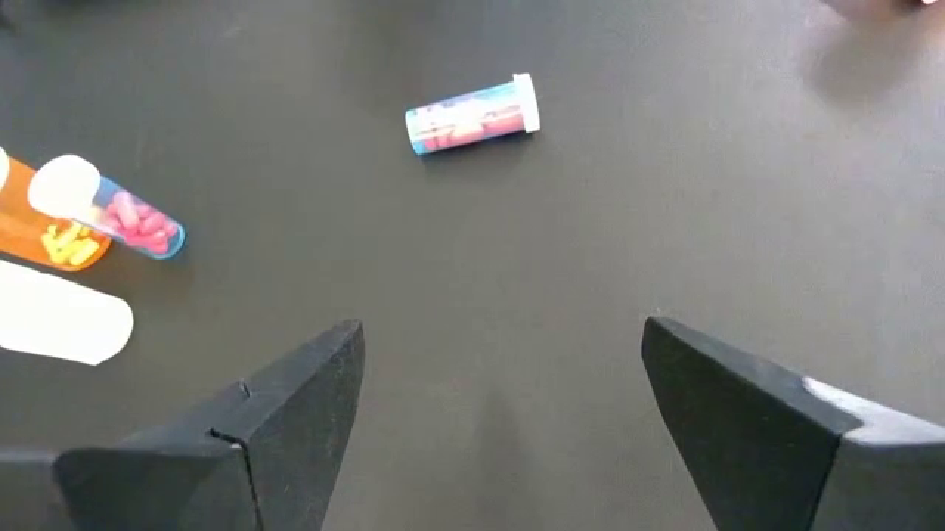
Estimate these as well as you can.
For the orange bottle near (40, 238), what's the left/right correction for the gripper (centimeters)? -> left: 22.5 cm
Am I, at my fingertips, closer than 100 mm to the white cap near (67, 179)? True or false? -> false
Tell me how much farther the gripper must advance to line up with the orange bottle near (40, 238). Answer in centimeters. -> 13.0 cm
